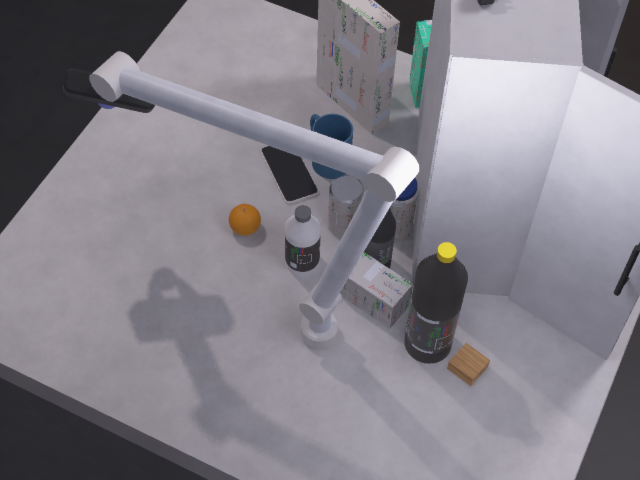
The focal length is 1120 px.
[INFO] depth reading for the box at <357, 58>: 222 centimeters.
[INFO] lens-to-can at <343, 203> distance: 210 centimeters.
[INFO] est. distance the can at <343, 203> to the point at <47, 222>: 59 centimeters.
